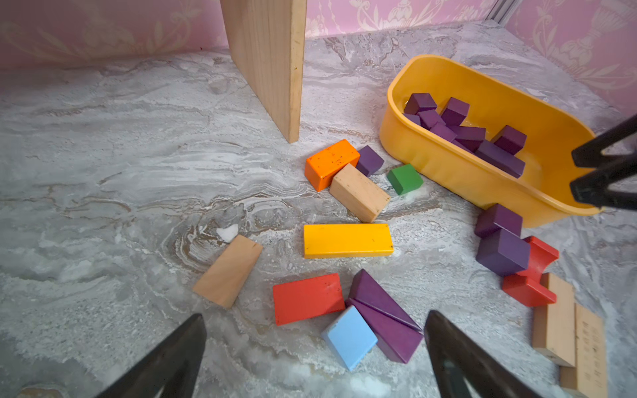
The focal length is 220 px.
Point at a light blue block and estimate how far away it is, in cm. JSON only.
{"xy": [348, 336], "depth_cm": 17.1}
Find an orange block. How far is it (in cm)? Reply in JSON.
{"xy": [331, 162], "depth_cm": 25.2}
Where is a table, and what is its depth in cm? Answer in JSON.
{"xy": [103, 172], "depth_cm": 24.6}
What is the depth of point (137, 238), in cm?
21.7
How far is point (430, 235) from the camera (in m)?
0.254
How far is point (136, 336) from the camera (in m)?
0.180
